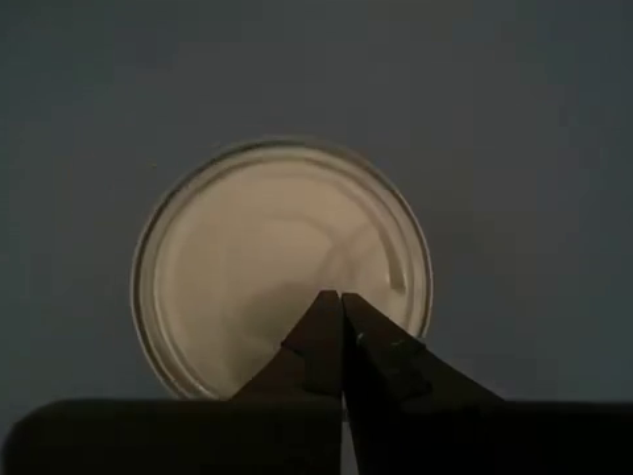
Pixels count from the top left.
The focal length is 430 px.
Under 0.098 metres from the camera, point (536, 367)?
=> Nope
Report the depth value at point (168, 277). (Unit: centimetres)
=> 12.0
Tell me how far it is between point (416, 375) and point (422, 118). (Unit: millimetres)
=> 123
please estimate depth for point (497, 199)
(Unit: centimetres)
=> 15.8
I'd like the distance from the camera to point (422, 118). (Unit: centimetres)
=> 16.5
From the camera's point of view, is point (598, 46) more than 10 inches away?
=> Nope
